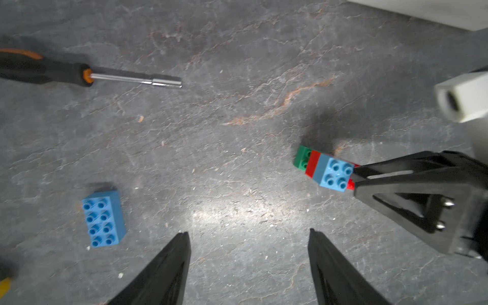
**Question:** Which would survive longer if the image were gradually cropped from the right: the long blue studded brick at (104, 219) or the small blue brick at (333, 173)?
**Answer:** the long blue studded brick

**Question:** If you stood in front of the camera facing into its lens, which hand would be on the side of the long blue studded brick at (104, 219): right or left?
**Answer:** right

